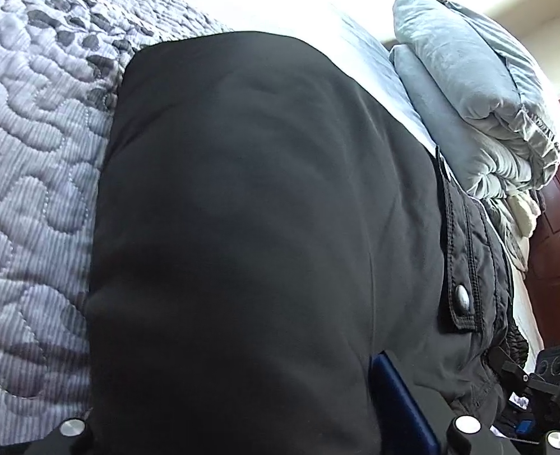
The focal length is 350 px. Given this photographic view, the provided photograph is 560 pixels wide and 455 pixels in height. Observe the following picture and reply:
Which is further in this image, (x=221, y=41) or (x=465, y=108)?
(x=465, y=108)

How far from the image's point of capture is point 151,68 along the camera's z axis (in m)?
0.146

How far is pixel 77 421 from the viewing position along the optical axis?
2.74 inches

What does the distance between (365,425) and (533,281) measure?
4.937 feet

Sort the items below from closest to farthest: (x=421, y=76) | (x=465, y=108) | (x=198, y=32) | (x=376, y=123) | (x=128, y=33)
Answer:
(x=376, y=123)
(x=128, y=33)
(x=198, y=32)
(x=465, y=108)
(x=421, y=76)

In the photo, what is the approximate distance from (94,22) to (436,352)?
0.312 meters

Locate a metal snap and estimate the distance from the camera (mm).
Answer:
(463, 301), 183 mm

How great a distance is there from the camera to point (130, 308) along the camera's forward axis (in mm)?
75

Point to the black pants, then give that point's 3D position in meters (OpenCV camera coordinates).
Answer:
[247,278], at (-0.007, 0.011, 0.075)

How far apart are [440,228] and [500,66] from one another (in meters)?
1.048

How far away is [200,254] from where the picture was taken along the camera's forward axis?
77 millimetres

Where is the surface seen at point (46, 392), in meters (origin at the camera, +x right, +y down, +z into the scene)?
(-0.076, 0.052, 0.083)

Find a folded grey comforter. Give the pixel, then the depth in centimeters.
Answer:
(477, 104), 81.9 centimeters

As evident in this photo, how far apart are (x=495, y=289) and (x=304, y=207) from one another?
21.1 centimetres

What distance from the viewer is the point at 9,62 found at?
128 mm

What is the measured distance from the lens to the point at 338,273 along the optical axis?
3.65 inches

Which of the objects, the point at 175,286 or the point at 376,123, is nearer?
the point at 175,286

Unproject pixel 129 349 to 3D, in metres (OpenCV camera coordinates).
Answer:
(-0.035, 0.028, 0.070)

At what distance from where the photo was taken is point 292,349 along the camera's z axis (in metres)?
0.072

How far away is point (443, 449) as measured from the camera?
64 millimetres
